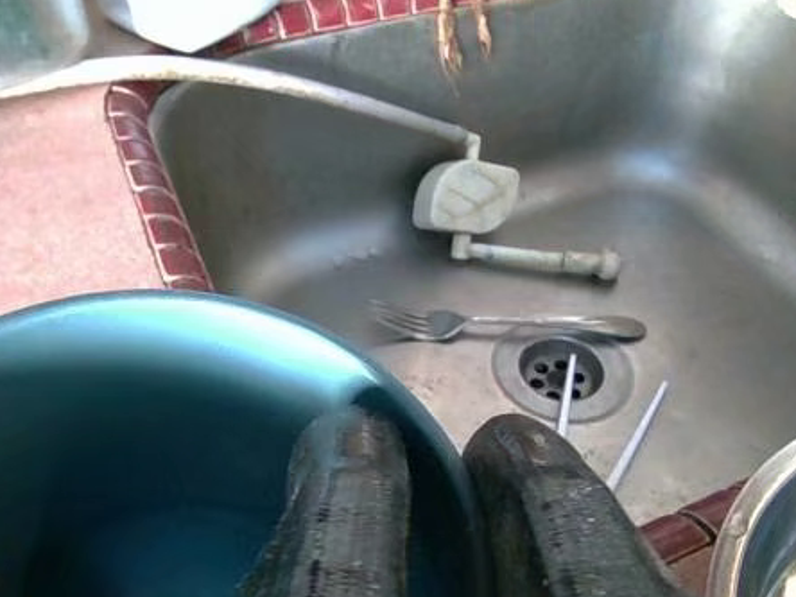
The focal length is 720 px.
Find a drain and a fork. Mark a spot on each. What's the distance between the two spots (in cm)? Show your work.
Drain: at (529, 359), depth: about 44.8 cm
Fork: at (434, 325), depth: about 45.9 cm
Offset in the image plane: about 6.2 cm
Depth offset = 45.9 - 44.8 = 1.1 cm
Distance = sqrt(offset in the image plane^2 + depth offset^2) = sqrt(6.2^2 + 1.1^2) = 6.3 cm
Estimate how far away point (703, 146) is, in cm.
51.1
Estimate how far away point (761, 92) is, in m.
0.465
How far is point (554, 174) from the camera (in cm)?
52.5
